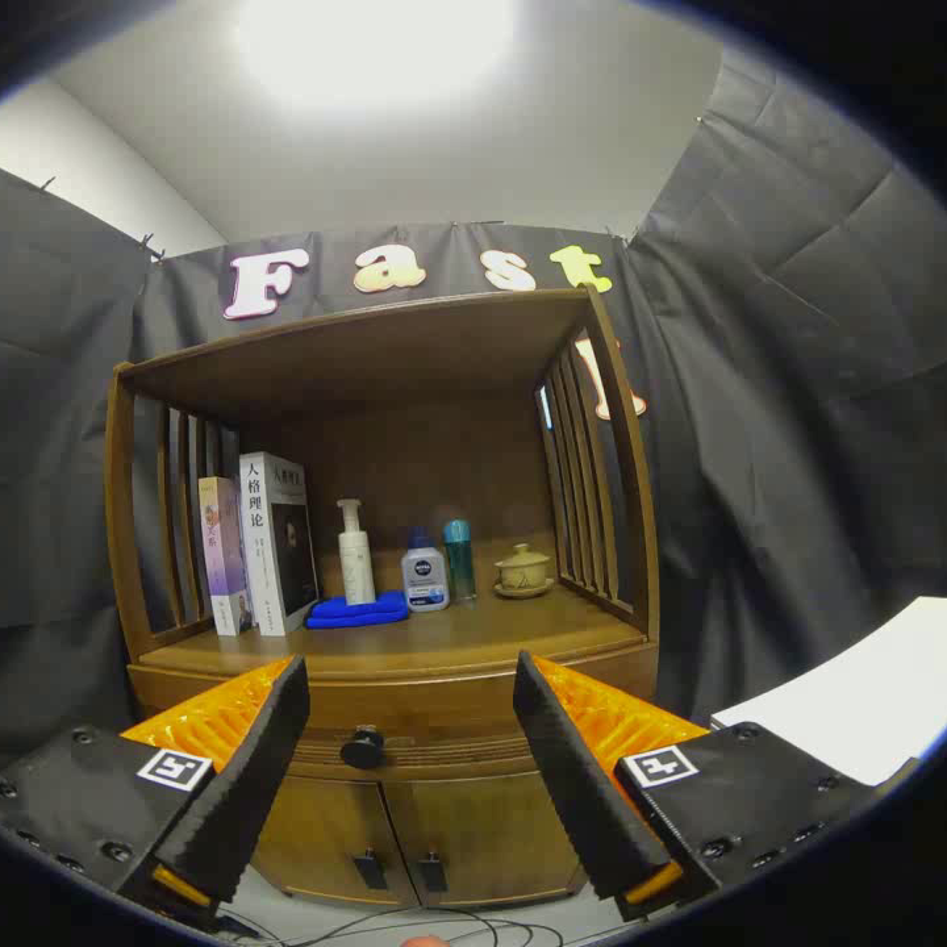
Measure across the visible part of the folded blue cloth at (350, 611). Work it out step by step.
Physical span ≈ 13.6 cm
Opposite edges: (307, 615), (407, 606)
Span in the image = √((407 - 307)² + (615 - 606)²) = 100 px
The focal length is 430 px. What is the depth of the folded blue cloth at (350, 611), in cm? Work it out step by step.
Distance from the camera = focal length · physical span / span in the image = 430 · 13.6 / 100 = 58.5 cm
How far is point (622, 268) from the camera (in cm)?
138.1
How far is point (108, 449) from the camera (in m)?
0.40
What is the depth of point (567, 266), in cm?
141.3
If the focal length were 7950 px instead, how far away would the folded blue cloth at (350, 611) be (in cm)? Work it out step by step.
Distance from the camera = focal length · physical span / span in the image = 7950 · 13.6 / 100 = 1081.2 cm
